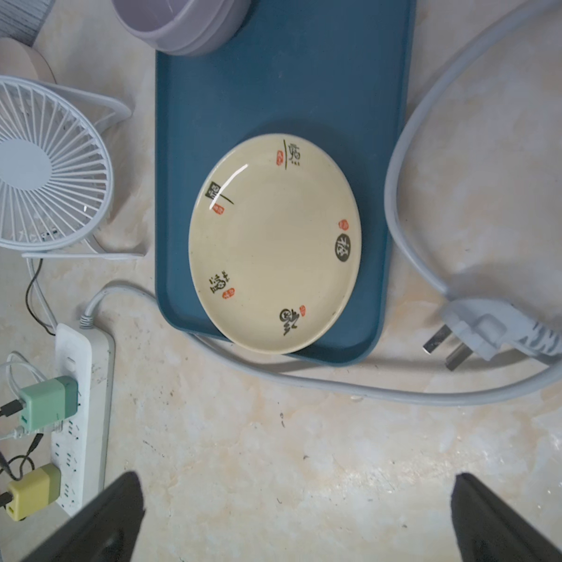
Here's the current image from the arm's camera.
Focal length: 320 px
| the grey plug at column 486, row 330 lateral displacement from the gripper axis | Right by 0.095 m |
| forward fingertip travel left to the grey plug at column 486, row 330 | 0.073 m |
